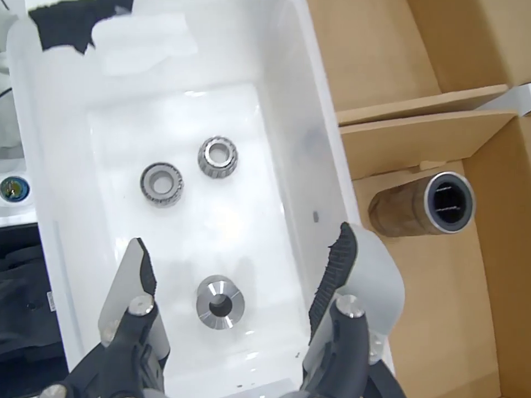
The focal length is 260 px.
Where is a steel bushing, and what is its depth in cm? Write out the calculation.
Pixel: (217, 158)
Edge pixels: (217, 136), (217, 178)
Apparent size = 178 - 136 = 42 px
Actual size ~ 3.8 cm
Depth = focal length * actual size / apparent size = 260 * 3.8 / 42 = 23.5 cm
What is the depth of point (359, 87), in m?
0.273
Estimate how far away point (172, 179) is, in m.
0.238
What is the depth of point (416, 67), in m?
0.281
